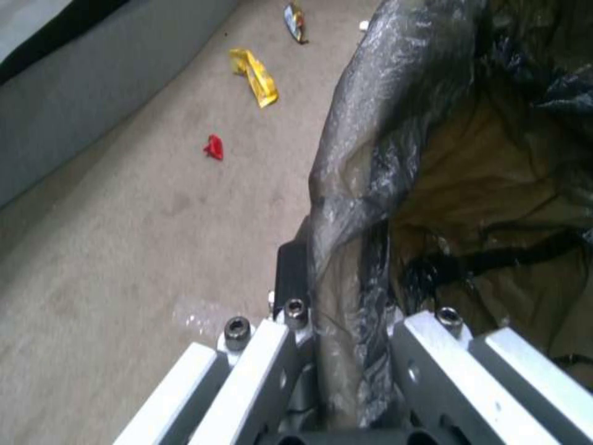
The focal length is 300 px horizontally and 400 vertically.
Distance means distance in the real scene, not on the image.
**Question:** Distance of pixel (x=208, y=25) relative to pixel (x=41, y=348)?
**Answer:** It's about 861 millimetres.

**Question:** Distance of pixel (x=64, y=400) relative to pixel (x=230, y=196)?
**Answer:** It's about 396 millimetres.

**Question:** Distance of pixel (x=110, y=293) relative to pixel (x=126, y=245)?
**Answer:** It's about 82 millimetres.

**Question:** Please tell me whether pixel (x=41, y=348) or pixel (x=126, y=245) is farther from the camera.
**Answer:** Pixel (x=126, y=245).

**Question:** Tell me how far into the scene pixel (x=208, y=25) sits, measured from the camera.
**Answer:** I'd estimate 1020 millimetres.

